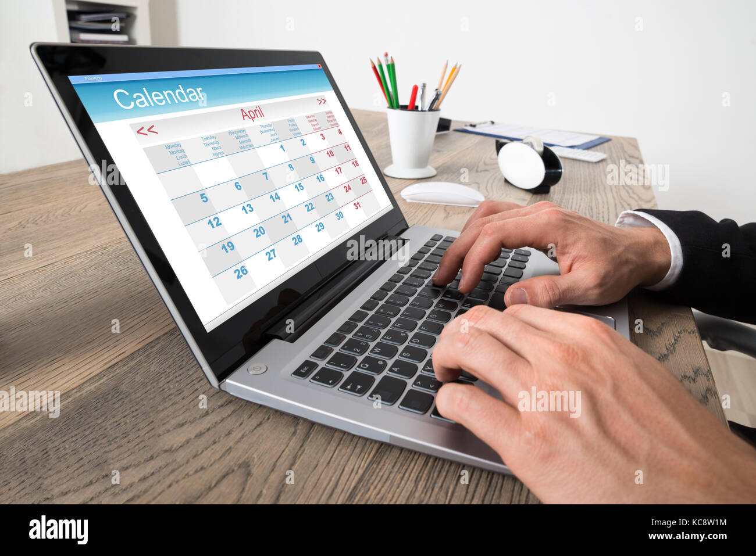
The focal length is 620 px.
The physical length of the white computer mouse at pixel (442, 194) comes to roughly 10 cm.
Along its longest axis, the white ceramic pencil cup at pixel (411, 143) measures 9 cm.
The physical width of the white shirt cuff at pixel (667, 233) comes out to 7 cm.
